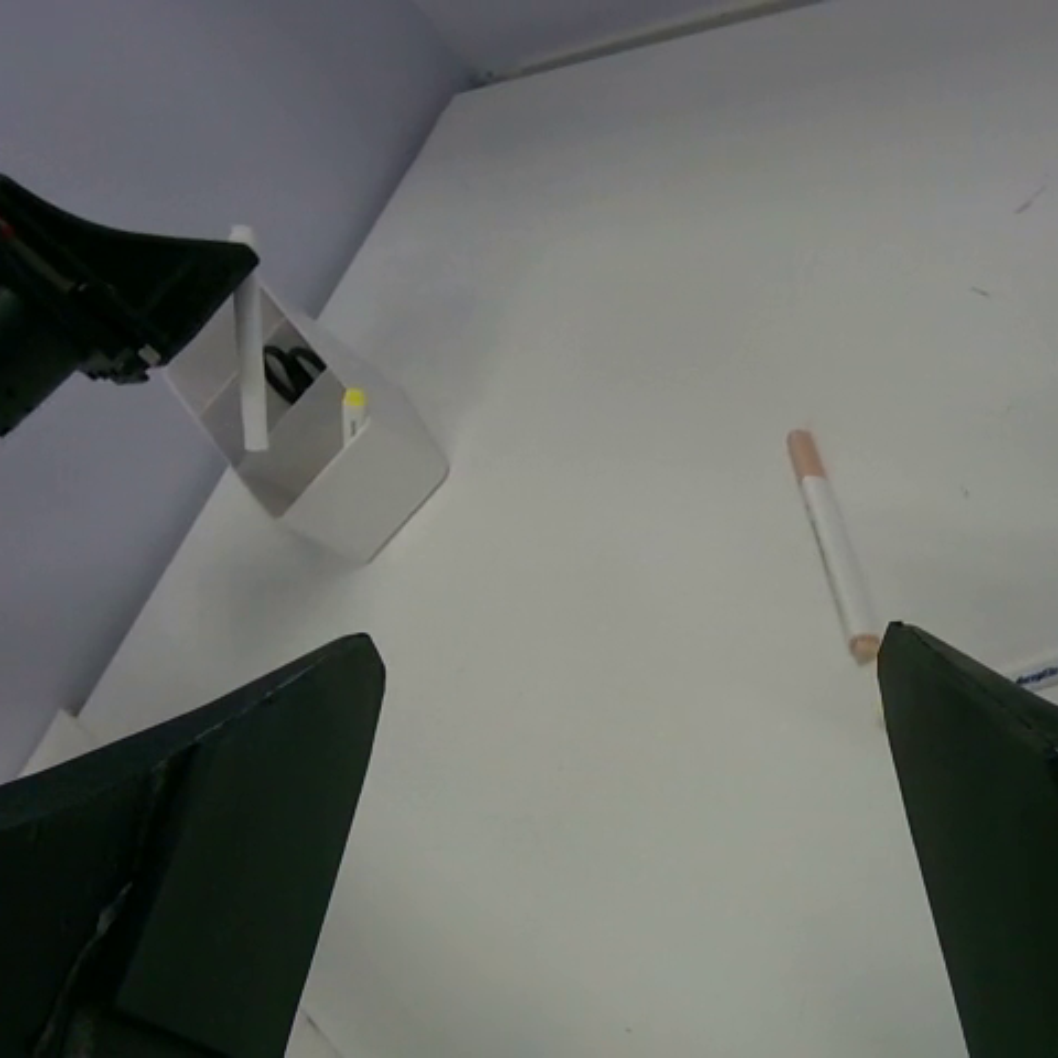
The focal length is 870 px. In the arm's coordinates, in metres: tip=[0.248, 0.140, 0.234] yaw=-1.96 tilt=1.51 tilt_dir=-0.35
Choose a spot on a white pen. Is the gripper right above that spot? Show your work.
White pen: pixel (862, 629)
Going straight down, the gripper lands at: (982, 894)
Error right in the image: about -0.023 m
Error up in the image: about 0.105 m
Image right, in the arm's axes = (cos(yaw), sin(yaw)) = (cos(-1.96), sin(-1.96)) = (-0.379, -0.925)
Image up, in the arm's axes = (-sin(yaw), cos(yaw)) = (0.925, -0.379)
Move = error right * image right + error up * image up = -0.023 * (-0.379, -0.925) + 0.105 * (0.925, -0.379) = (0.106, -0.019) m
New position = tip + move = (0.248, 0.140) + (0.106, -0.019) = (0.354, 0.121) m
Distance to move = sqrt(0.106^2 + (-0.019)^2) = 0.108 m
Lined up (within 0.02 m)? 0.108 >= 0.02, so no
